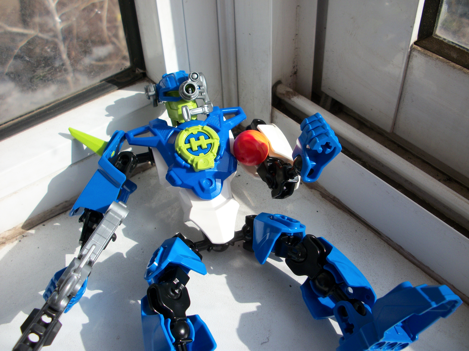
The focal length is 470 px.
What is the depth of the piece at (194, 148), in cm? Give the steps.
Edge pixels: (197, 125), (197, 171)
Actual size ~ 2.2 cm
Size in pixels = 171 - 125 = 46 px
Depth = focal length * actual size / size in pixels = 470 * 2.2 / 46 = 22.5 cm
